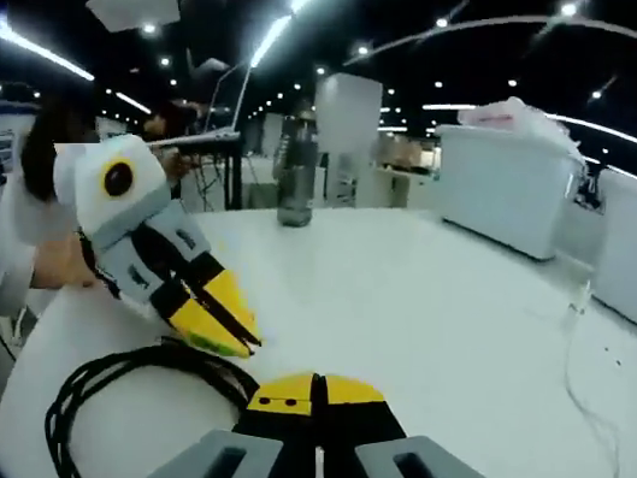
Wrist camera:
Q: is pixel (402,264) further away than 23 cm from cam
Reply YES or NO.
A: YES
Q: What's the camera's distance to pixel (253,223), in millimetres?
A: 511 mm
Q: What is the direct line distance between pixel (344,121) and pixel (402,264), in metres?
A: 4.804 m
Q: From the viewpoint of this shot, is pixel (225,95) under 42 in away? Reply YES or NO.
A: YES
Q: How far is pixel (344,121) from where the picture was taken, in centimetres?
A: 455.4 cm
